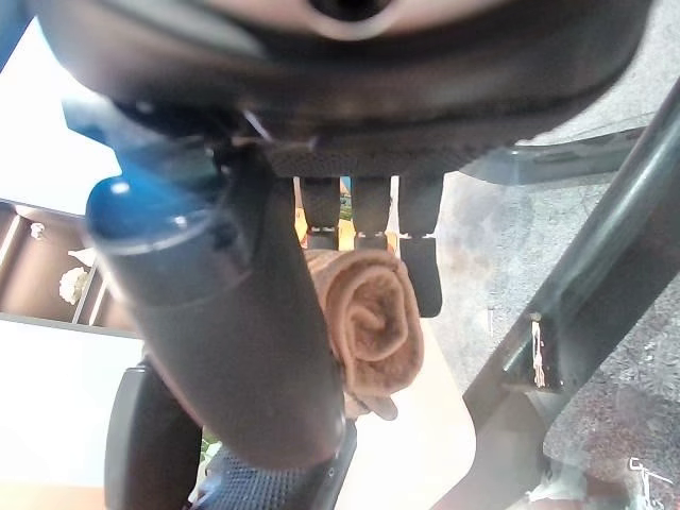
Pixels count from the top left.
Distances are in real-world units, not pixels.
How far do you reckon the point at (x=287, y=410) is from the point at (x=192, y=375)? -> Roughly 0.9 inches
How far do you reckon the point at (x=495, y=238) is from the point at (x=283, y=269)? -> Roughly 32.7 inches
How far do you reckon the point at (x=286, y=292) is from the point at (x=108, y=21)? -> Roughly 1.8 inches
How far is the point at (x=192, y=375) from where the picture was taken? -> Roughly 2.4 inches
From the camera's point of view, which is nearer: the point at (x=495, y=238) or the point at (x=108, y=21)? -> The point at (x=108, y=21)
